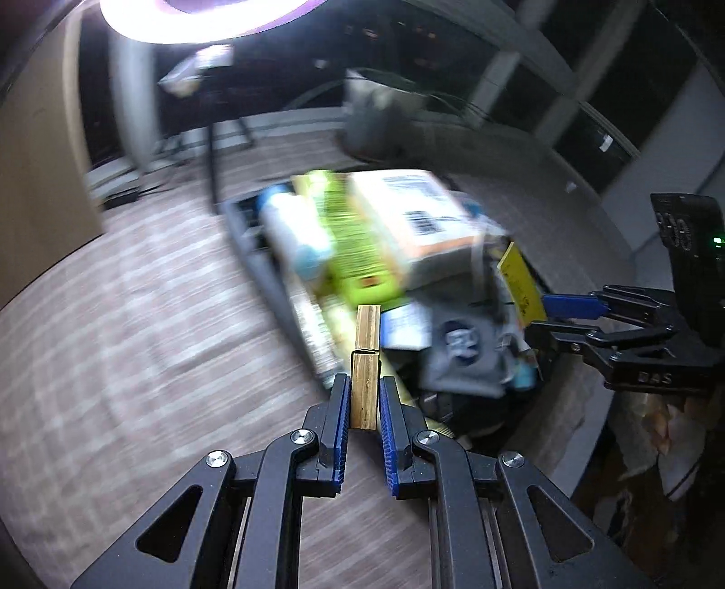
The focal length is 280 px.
Of the crammed dark storage bin @ column 253, row 254 and the small wooden clothes peg @ column 365, row 363, the more remote from the camera is the crammed dark storage bin.
The picture puts the green-and-white carton @ column 358, row 245 at a depth of 22.4 centimetres.
Depth comparison of the barcode label @ column 416, row 218 and pixel column 320, row 494: the farther is the barcode label @ column 416, row 218.
With pixel column 395, row 307 set to zero depth, pixel column 168, row 255 sits at 4.5 centimetres.
Of pixel column 242, row 219 and pixel column 156, row 413, the more distant from the viewpoint is pixel column 242, row 219.
As far as I can tell, pixel column 548, row 448 is 27.0 centimetres from the camera.
The picture puts pixel column 286, row 81 at a depth of 36.1 centimetres.
